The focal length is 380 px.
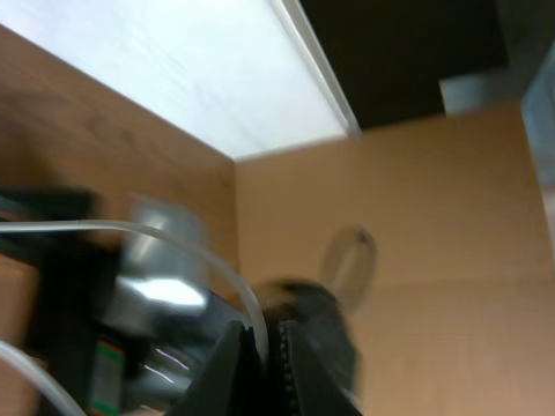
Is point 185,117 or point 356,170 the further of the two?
point 356,170

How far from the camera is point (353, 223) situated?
1024 mm

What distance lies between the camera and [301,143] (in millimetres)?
1102

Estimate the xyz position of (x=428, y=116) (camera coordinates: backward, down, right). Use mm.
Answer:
(-1013, -245, 401)

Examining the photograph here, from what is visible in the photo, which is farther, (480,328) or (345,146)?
(345,146)

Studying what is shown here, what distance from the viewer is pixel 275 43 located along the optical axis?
2.064ft

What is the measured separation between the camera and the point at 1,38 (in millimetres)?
512

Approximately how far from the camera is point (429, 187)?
0.976 m

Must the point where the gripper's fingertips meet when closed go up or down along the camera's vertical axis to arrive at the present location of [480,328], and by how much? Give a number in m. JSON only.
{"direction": "down", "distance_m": 0.247}

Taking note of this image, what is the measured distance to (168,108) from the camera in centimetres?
80.5

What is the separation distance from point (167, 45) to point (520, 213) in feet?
2.800

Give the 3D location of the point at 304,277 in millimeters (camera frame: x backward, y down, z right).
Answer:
(-1042, 193, 74)

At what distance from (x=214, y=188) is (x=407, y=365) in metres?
0.666

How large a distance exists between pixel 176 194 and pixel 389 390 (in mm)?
698

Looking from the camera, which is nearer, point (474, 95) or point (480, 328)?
point (480, 328)

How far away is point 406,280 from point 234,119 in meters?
0.585

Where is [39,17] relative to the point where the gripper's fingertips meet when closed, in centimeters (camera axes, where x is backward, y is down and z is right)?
(-41.8, -30.2, -33.1)

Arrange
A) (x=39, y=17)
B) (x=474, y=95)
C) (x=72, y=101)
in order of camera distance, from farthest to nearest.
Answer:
(x=474, y=95)
(x=72, y=101)
(x=39, y=17)

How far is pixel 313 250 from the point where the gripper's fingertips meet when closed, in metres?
0.963

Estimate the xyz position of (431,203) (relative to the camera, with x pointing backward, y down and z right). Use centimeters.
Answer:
(-96.7, -1.1, 39.1)

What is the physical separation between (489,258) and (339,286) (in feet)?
1.198

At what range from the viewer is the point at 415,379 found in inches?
35.78

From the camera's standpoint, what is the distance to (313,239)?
1053mm

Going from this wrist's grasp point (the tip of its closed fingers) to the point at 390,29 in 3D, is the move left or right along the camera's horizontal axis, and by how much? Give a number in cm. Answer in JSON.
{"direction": "right", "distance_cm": 24.3}

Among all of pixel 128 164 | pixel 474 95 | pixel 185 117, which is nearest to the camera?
pixel 128 164

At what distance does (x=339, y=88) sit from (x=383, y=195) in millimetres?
309

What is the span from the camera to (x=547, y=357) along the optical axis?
83.2 cm
